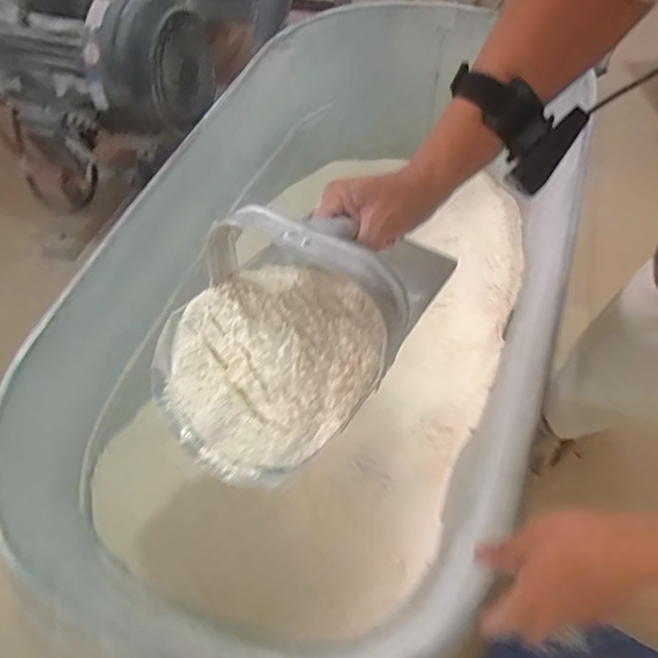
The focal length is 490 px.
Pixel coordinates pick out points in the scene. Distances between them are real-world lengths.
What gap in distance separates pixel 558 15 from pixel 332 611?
2.453 ft

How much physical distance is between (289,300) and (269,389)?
86 millimetres

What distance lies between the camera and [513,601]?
36.4 cm

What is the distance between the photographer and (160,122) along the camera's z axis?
91.8 cm

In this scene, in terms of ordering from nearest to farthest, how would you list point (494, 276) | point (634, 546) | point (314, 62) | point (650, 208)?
point (634, 546), point (494, 276), point (314, 62), point (650, 208)

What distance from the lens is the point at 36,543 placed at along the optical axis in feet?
1.919

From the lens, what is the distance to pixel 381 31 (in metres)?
0.968

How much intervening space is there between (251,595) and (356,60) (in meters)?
0.979

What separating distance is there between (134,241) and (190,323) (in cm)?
39.9

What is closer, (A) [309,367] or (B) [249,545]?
(A) [309,367]

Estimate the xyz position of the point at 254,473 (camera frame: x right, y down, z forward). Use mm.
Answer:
(-57, 109, 365)

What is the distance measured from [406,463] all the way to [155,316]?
1.605 feet

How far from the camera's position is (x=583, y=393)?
744mm

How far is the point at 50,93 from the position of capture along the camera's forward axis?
92.5cm

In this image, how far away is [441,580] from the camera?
568mm

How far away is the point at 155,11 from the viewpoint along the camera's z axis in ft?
2.746

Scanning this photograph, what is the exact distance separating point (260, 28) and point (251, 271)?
31.98 inches

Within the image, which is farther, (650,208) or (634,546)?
(650,208)

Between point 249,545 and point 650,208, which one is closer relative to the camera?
point 249,545

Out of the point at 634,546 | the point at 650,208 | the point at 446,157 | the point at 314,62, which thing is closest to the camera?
the point at 634,546

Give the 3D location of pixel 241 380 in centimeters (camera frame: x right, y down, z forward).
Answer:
(-6.6, 3.9, 37.0)

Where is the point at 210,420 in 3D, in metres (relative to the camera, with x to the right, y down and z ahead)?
(-0.091, 0.070, 0.370)

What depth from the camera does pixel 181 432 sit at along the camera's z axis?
1.278ft
